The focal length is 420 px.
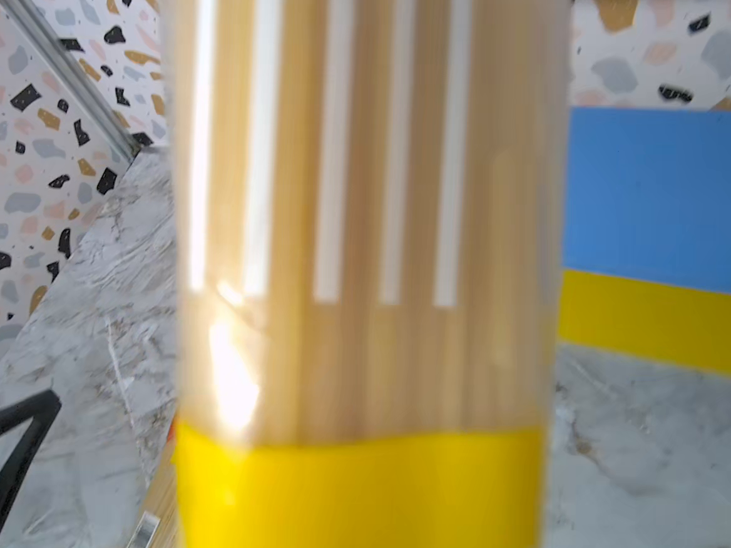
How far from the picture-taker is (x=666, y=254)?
1.219 ft

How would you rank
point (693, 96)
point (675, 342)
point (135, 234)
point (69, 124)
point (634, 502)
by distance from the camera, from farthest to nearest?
point (69, 124), point (135, 234), point (693, 96), point (675, 342), point (634, 502)

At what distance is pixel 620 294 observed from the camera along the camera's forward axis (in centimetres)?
50.1

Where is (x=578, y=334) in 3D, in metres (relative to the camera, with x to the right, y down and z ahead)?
(0.240, 0.066, 0.486)

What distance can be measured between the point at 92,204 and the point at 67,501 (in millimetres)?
566

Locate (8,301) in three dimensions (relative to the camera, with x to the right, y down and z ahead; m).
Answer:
(-0.630, 0.046, 0.709)

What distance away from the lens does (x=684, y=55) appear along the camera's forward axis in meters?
0.528

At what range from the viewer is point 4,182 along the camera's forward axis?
2.275 ft

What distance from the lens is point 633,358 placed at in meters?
0.469

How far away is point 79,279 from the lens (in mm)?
703

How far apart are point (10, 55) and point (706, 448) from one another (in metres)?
1.078

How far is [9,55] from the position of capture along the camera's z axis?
687mm

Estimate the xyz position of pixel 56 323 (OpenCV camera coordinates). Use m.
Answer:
(-0.505, 0.077, 0.658)

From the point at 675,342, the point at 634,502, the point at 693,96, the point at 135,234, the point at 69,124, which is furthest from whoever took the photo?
the point at 69,124

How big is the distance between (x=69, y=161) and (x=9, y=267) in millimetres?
216

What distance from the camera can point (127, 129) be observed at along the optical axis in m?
0.873

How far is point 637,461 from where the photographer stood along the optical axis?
1.364 ft

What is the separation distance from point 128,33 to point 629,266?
783 millimetres

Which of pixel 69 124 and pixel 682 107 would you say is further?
pixel 69 124

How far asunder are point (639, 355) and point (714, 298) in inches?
4.09

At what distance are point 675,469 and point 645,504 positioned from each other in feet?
0.147

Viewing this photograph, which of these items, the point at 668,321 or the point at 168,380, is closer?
the point at 668,321

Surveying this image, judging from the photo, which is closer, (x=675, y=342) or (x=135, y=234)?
(x=675, y=342)
